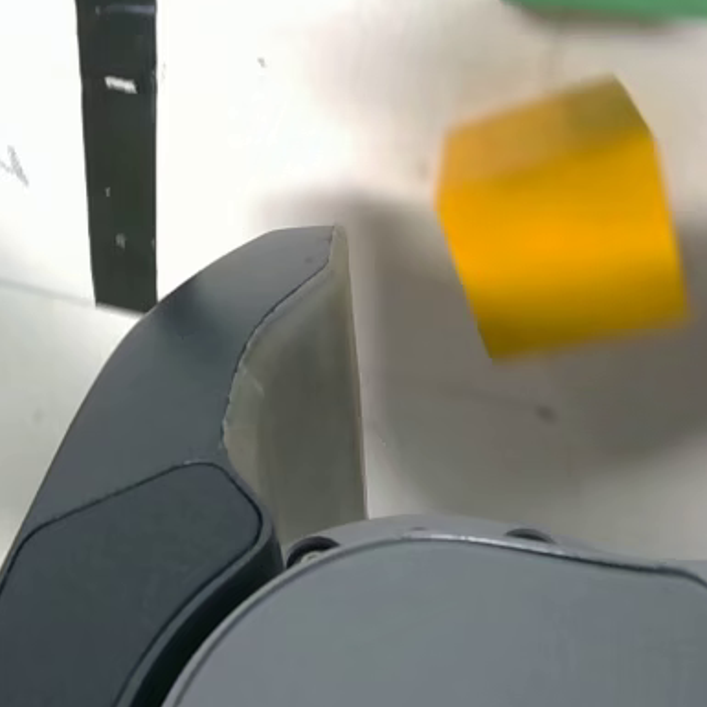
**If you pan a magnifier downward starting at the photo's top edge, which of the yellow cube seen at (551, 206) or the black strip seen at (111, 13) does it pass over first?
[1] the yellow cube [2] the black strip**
[2]

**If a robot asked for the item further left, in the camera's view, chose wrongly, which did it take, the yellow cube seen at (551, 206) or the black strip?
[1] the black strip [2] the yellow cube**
[2]

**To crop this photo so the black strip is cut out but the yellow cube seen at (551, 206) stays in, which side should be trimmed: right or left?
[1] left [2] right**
[1]

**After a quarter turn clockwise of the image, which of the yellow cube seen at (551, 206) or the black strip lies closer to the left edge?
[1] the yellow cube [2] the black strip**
[1]

